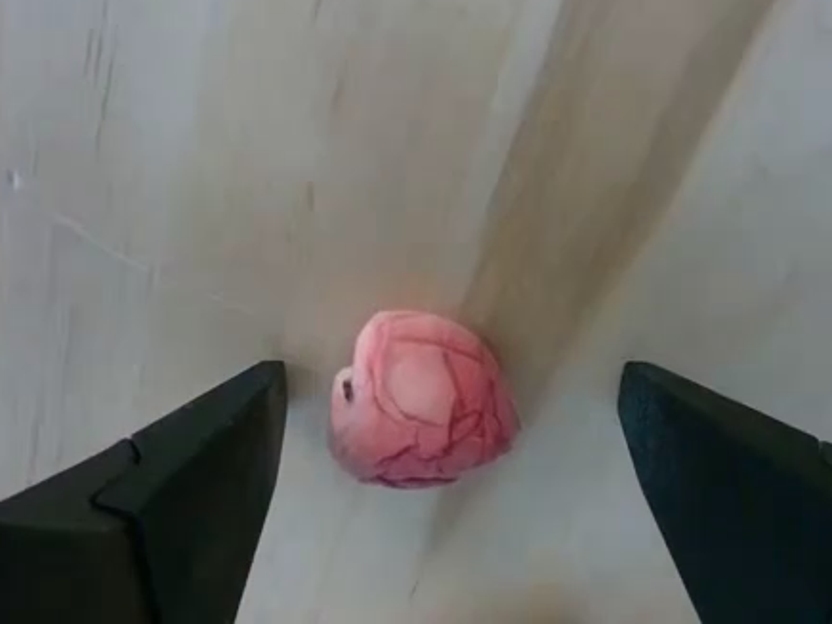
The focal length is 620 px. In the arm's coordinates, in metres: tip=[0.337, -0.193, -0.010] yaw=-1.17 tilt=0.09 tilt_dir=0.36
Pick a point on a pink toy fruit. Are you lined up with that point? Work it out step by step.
Pink toy fruit: pixel (420, 401)
Spot straight below the gripper: (468, 394)
Error right in the picture ~ -0.009 m
Error up in the picture ~ 0.005 m
Picture right, in the arm's axes = (cos(yaw), sin(yaw)) = (cos(-1.17), sin(-1.17)) = (0.390, -0.921)
Picture up, in the arm's axes = (-sin(yaw), cos(yaw)) = (0.921, 0.390)
Move = error right * picture right + error up * picture up = -0.009 * (0.390, -0.921) + 0.005 * (0.921, 0.390) = (0.001, 0.010) m
Goal = tip + move = (0.337, -0.193) + (0.001, 0.010) = (0.338, -0.183) m
Distance to move = sqrt(0.001**2 + 0.010**2) = 0.010 m
Lined up (within 0.02 m)? 0.010 < 0.02, so yes
